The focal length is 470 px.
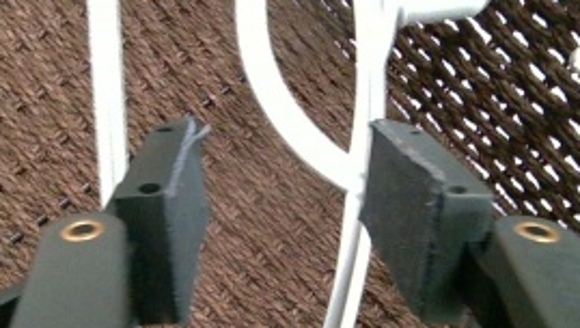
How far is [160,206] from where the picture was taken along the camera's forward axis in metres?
0.08

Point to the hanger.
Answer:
[356, 266]

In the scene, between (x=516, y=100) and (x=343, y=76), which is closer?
(x=516, y=100)

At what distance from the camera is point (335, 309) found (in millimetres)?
211

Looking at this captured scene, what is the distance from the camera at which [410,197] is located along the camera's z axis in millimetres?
92

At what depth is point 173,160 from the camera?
93 mm

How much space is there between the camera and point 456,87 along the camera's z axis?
0.24m

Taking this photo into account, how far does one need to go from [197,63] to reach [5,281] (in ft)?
0.44

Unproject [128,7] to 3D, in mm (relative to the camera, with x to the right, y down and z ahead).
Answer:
(-84, -81, 244)

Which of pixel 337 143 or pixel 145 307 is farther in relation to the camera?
pixel 337 143

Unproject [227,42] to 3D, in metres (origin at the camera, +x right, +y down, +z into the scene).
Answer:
(-0.034, -0.064, 0.251)

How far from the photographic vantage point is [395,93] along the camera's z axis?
10.44 inches

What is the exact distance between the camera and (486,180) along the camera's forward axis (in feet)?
0.84

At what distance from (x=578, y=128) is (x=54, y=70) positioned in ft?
0.77

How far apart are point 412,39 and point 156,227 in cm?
19.4

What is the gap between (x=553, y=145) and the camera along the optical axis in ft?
0.71

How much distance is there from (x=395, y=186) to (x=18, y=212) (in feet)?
0.55

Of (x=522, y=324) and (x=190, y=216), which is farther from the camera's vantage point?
(x=190, y=216)
